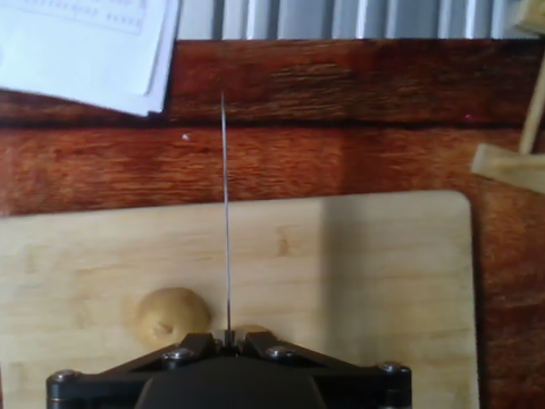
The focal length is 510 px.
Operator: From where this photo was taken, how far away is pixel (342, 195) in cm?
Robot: About 37.7 cm
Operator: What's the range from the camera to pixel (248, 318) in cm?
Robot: About 35.4 cm
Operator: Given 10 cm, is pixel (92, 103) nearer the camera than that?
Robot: No
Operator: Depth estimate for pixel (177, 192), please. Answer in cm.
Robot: About 36.6 cm
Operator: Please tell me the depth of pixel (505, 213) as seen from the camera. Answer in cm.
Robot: About 38.9 cm
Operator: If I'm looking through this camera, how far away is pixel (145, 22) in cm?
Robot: About 35.8 cm
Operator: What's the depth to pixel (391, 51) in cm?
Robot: About 37.7 cm
